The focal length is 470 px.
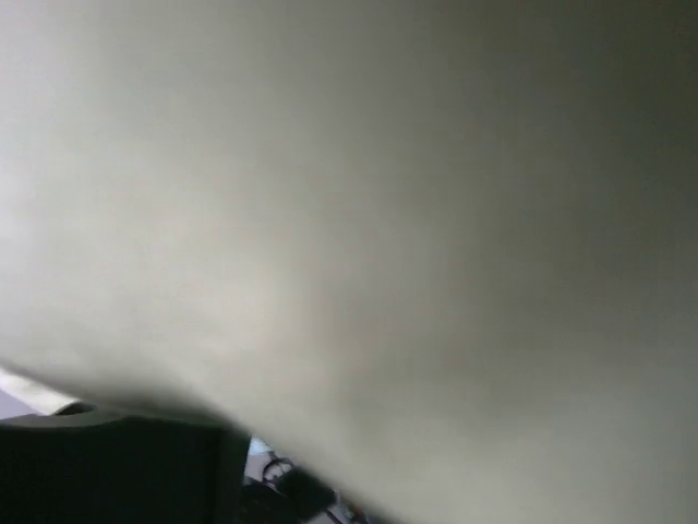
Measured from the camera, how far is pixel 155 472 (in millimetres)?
61

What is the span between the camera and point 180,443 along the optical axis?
7.0 cm

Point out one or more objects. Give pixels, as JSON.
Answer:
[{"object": "blurred pillow", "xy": [398, 218]}]

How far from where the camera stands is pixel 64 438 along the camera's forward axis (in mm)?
44

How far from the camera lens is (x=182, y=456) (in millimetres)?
69

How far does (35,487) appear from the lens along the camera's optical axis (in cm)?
4.3

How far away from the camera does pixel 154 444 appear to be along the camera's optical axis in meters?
0.059

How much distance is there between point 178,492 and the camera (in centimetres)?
6.7

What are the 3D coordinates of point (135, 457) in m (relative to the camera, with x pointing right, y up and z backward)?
(-0.026, -0.023, -0.057)

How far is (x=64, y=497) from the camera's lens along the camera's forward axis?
0.047m
